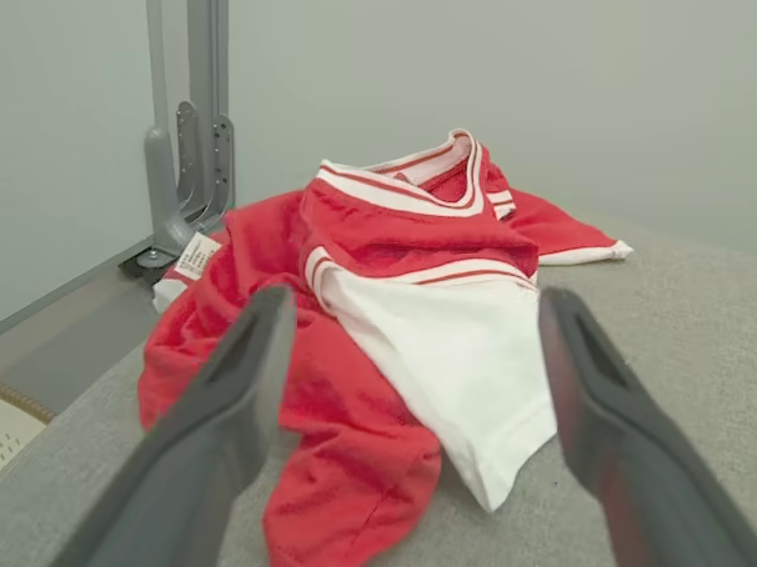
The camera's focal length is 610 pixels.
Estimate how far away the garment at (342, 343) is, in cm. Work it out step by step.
Physical size ≈ 17.8 cm
Endpoints: (215, 253), (518, 468)
Size in the image = √((518 − 215)² + (468 − 253)²) = 372 px
Distance from the camera = focal length × physical size / size in the image = 610 × 17.8 / 372 = 29.2 cm
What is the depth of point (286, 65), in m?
0.796
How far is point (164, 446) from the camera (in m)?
0.076
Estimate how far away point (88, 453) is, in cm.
24.2
